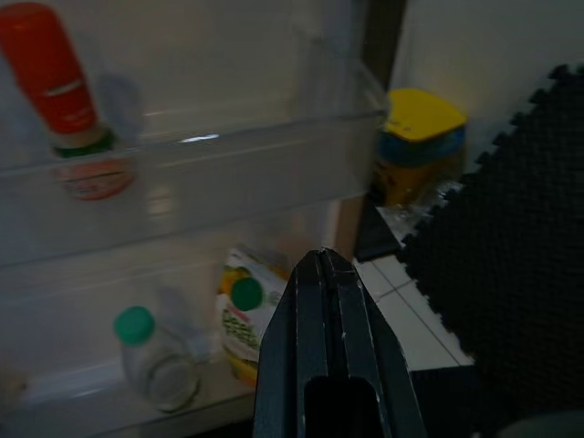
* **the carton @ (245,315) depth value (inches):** 16
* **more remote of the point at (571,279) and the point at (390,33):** point at (571,279)
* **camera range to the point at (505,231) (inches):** 32
